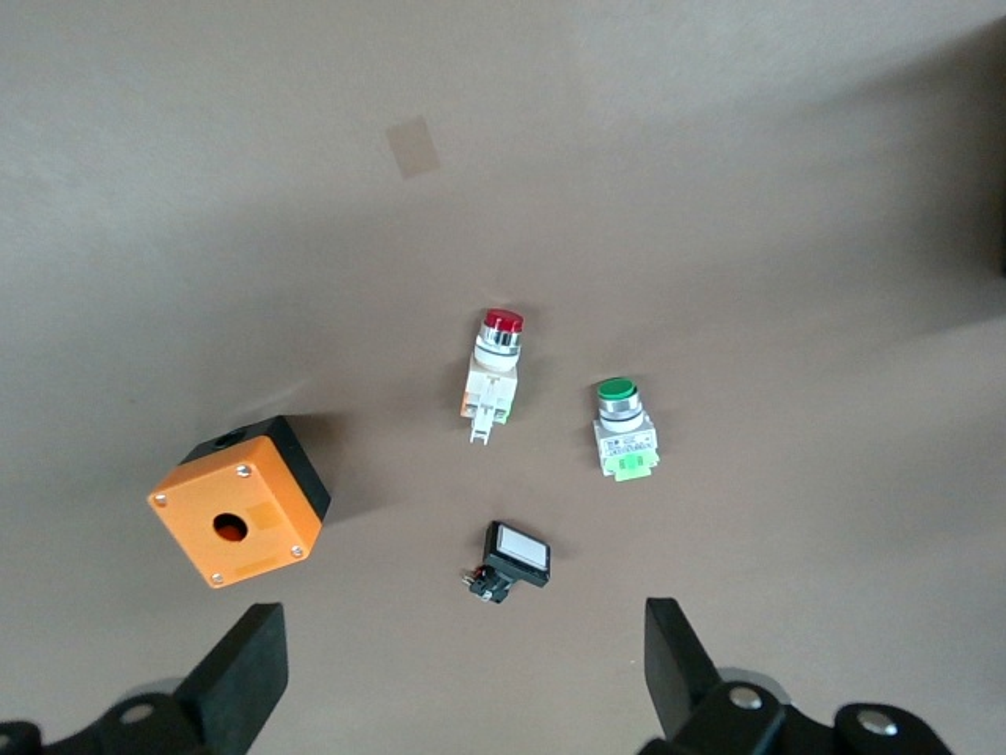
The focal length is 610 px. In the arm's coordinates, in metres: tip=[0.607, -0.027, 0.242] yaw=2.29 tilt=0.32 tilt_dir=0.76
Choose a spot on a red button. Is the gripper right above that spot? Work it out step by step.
Red button: pixel (505, 321)
Going straight down, the gripper lands at: (483, 341)
Error right in the picture ≈ 0.014 m
Error up in the picture ≈ 0.010 m
Picture right, in the arm's axes = (cos(yaw), sin(yaw)) = (cos(2.29), sin(2.29)) = (-0.659, 0.752)
Picture up, in the arm's axes = (-sin(yaw), cos(yaw)) = (-0.752, -0.659)
Move = error right * picture right + error up * picture up = 0.014 * (-0.659, 0.752) + 0.010 * (-0.752, -0.659) = (-0.017, 0.004) m
Target = tip + move = (0.607, -0.027) + (-0.017, 0.004) = (0.590, -0.023) m
Distance to move = sqrt((-0.017)^2 + 0.004^2) = 0.017 m
Lined up (within 0.02 m)? 0.017 < 0.02, so yes
